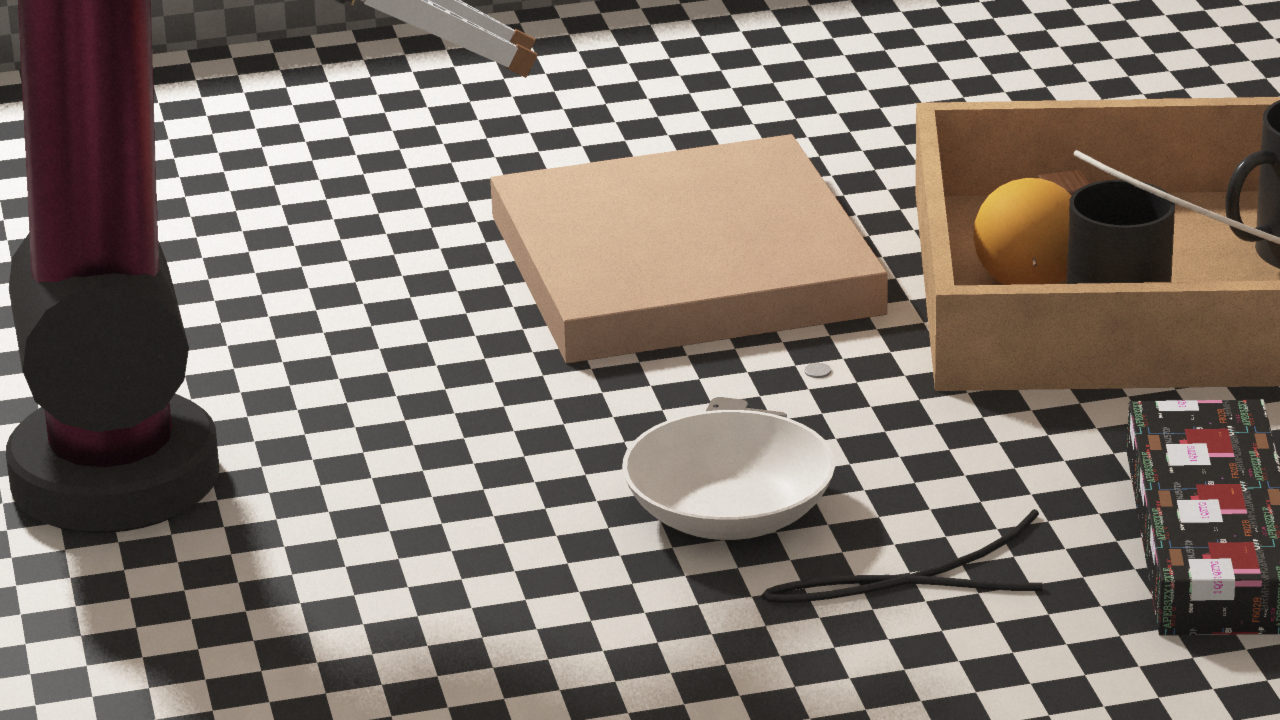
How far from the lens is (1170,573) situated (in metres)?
2.281

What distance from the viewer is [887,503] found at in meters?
2.438

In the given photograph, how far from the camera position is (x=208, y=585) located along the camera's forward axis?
2375 mm

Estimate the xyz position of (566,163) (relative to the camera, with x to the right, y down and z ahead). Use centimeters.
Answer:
(-5.7, -15.2, 288.4)

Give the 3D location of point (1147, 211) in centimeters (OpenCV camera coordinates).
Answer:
(35.3, -10.3, 260.1)

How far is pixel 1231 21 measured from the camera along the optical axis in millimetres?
3078

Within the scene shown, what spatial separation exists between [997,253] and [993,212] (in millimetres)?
29

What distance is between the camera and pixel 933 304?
2567mm

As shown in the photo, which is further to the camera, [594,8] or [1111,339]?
[594,8]

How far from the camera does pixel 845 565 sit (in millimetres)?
2374

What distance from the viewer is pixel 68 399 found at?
2.388 meters

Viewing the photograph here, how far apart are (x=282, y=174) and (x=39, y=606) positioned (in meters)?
0.610

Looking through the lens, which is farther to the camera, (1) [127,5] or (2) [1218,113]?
(2) [1218,113]

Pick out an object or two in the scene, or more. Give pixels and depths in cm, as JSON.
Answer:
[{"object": "coin", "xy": [817, 370], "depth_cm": 258.9}, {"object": "box", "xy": [685, 248], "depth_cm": 268.1}]

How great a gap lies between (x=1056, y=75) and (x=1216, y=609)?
0.808m

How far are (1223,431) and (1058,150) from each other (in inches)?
16.61

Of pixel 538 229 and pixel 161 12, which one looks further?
pixel 161 12

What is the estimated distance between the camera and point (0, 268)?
9.049 feet
